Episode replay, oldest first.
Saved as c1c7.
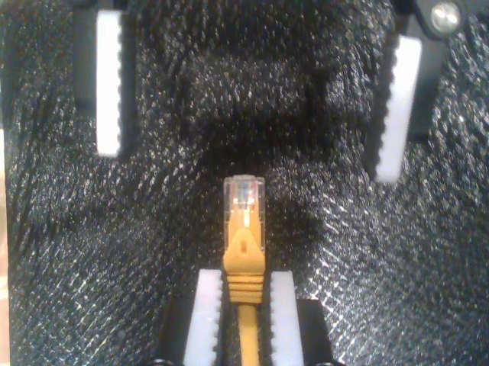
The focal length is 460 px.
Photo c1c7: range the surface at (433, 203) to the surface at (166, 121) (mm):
234
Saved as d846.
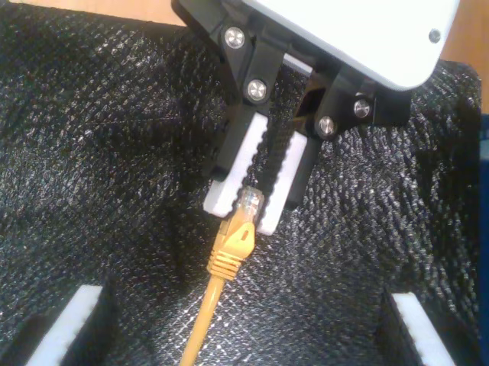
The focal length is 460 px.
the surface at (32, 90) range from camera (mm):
450
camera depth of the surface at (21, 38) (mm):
454
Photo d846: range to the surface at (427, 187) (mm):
497
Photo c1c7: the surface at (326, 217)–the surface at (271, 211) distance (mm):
47
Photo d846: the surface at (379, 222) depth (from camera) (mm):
481
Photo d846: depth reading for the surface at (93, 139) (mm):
453
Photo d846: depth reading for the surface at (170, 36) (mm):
476
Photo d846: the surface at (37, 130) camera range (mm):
447
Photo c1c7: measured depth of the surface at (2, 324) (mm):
401
